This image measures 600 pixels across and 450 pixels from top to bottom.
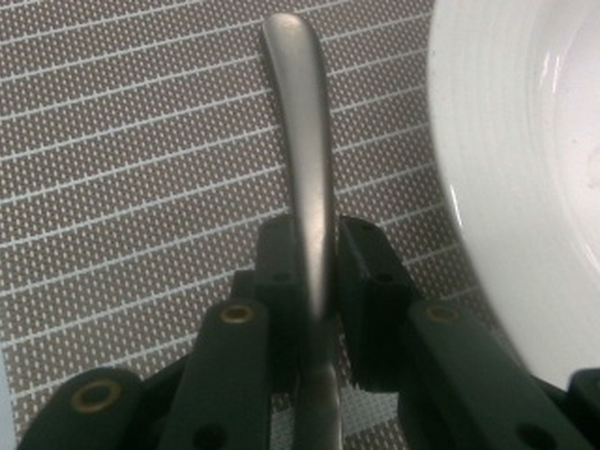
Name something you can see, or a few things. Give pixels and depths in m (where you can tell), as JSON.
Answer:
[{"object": "plate", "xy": [555, 188]}, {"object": "slim metal handle", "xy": [304, 149], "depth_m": 0.119}, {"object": "striped mat", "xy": [113, 188], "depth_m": 0.110}]

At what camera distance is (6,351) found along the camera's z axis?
97 millimetres

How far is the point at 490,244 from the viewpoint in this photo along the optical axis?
0.09m

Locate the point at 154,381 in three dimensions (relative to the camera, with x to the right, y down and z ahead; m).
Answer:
(-0.024, 0.025, 0.065)

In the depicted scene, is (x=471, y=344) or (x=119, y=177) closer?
(x=471, y=344)

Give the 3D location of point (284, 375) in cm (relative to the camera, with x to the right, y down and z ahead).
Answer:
(-0.3, 3.0, 8.0)

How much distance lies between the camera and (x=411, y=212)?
0.12 metres

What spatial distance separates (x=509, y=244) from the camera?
87 millimetres

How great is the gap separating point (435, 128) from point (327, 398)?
0.06 m

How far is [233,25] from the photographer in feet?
0.42

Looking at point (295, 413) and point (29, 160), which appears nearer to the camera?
point (295, 413)

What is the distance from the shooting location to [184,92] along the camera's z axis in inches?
4.71

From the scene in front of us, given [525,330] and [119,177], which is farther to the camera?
[119,177]

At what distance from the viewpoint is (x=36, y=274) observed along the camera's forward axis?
0.337 ft

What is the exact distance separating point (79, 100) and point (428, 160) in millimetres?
104

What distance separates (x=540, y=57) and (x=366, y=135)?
49 mm

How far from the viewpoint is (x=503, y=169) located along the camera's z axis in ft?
0.30
